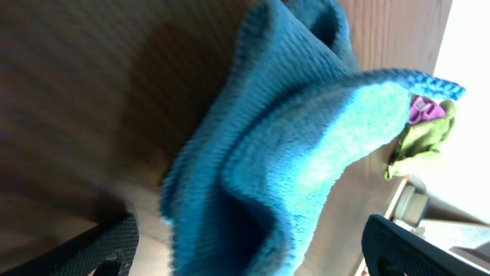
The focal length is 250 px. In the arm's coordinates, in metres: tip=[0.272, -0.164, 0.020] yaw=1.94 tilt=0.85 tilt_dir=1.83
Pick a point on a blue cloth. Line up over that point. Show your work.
Blue cloth: pixel (305, 113)
Where the gripper would land: (244, 226)
Error right in the picture ≈ 0.031 m
Error up in the picture ≈ 0.037 m
Picture right, in the arm's axes = (cos(yaw), sin(yaw)) = (cos(1.94), sin(1.94)) = (-0.361, 0.933)
Picture up, in the arm's axes = (-sin(yaw), cos(yaw)) = (-0.933, -0.361)
Move = error right * picture right + error up * picture up = 0.031 * (-0.361, 0.933) + 0.037 * (-0.933, -0.361) = (-0.046, 0.016) m
Target = tip + move = (0.272, -0.164) + (-0.046, 0.016) = (0.226, -0.148) m
Distance to move = sqrt((-0.046)^2 + 0.016^2) = 0.049 m
Lined up already (within 0.02 m)? 0.049 >= 0.02, so no
